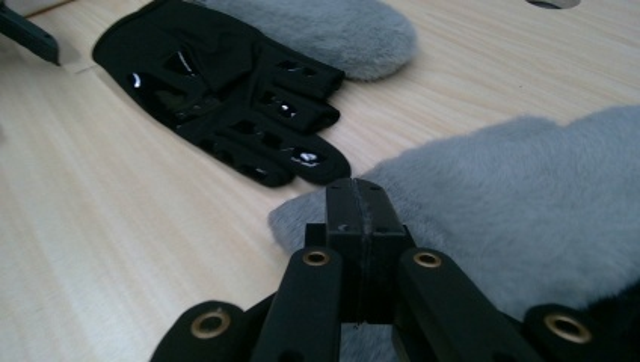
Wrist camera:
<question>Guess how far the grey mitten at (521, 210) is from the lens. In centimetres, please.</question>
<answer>15.7 centimetres</answer>
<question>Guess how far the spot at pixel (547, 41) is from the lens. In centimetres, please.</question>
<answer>24.6 centimetres</answer>
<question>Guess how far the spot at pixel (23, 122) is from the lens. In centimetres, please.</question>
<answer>22.6 centimetres</answer>
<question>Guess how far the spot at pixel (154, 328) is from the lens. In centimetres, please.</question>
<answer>14.9 centimetres</answer>
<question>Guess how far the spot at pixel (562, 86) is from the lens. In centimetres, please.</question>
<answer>22.0 centimetres</answer>
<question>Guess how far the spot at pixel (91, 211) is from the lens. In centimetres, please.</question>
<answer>18.4 centimetres</answer>
